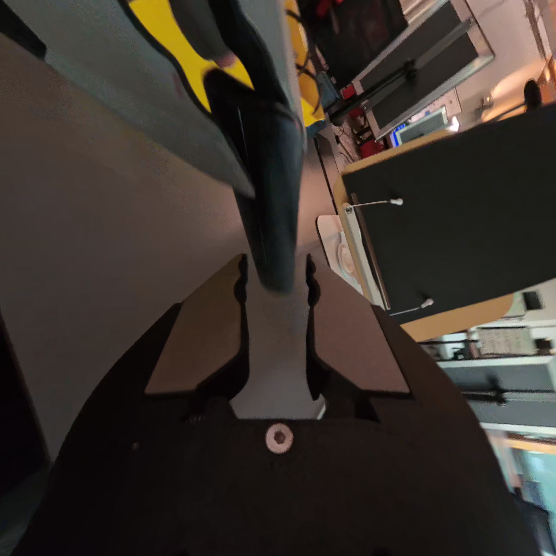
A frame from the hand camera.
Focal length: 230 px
Tell me the distance from the viewpoint to the spot at pixel (240, 197). Answer: about 10.6 centimetres
Can you see whether the spot at pixel (272, 26) or the spot at pixel (515, 239) is farther from the camera? Answer: the spot at pixel (515, 239)
Which of the two, the spot at pixel (27, 493) or the spot at pixel (550, 429), is further from the camera? Answer: the spot at pixel (550, 429)
Give the depth of the spot at pixel (428, 332) relative to the camera. Answer: about 42.0 centimetres
Tell me the distance from the viewpoint to the spot at pixel (274, 71). Answer: about 7.5 centimetres
Between the spot at pixel (274, 71) and the spot at pixel (272, 26), how far is it? Answer: about 1.0 centimetres
